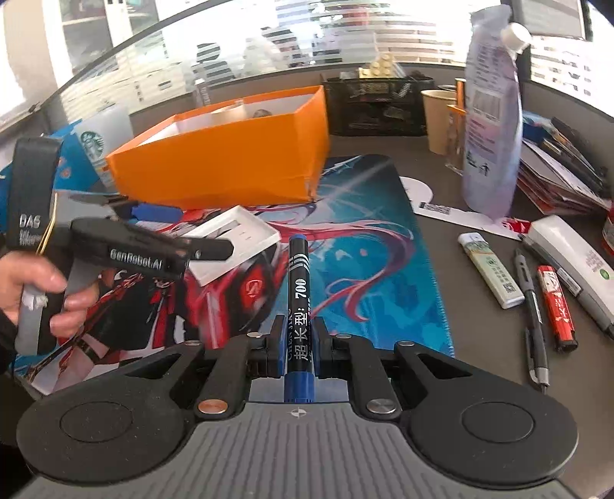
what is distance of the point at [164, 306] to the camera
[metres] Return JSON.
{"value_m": 0.229}
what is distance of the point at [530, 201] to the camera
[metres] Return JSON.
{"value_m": 0.254}
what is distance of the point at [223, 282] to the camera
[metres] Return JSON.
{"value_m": 0.240}
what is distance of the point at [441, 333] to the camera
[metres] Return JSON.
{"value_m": 0.165}
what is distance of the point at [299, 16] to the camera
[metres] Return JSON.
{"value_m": 0.432}
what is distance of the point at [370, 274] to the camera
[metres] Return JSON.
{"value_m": 0.217}
